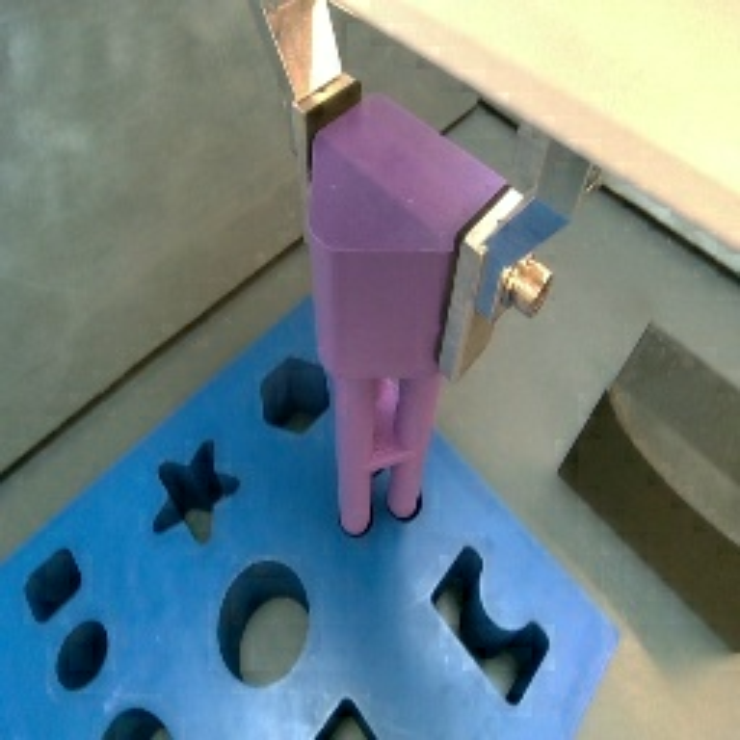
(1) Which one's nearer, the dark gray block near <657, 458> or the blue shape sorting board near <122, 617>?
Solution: the blue shape sorting board
